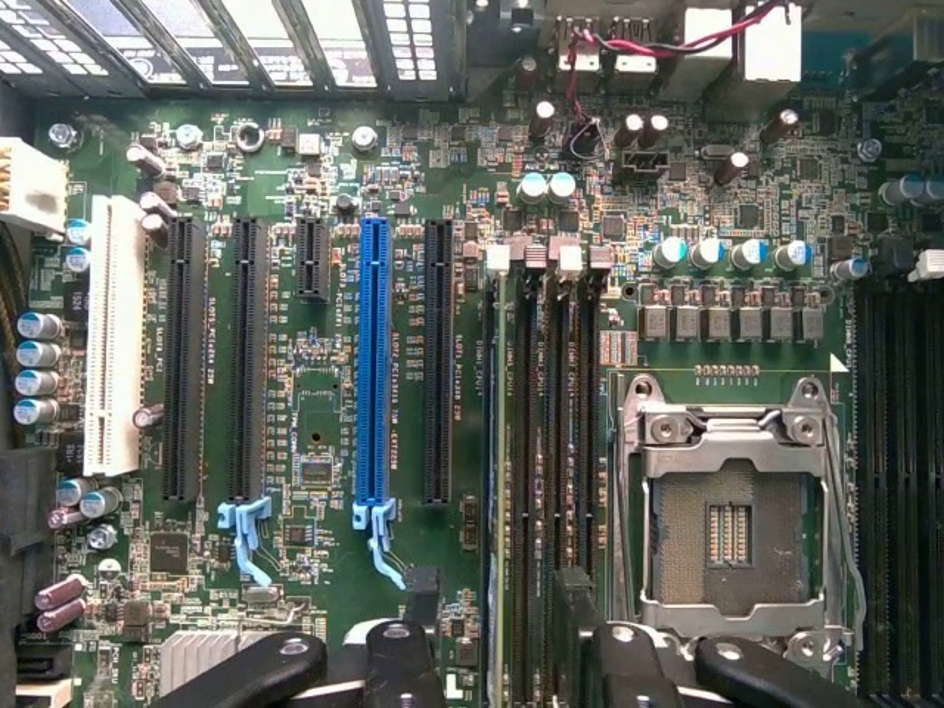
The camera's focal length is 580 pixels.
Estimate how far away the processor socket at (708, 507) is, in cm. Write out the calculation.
True size ≈ 6.1 cm
Edge pixels: (645, 511), (827, 501)
Apparent size = √((827 - 645)² + (511 - 501)²) = 182 px
Distance = focal length × true size / apparent size = 580 × 6.1 / 182 = 19.4 cm
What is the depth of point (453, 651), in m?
0.189
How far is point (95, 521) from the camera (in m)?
0.188
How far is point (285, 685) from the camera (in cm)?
7.8
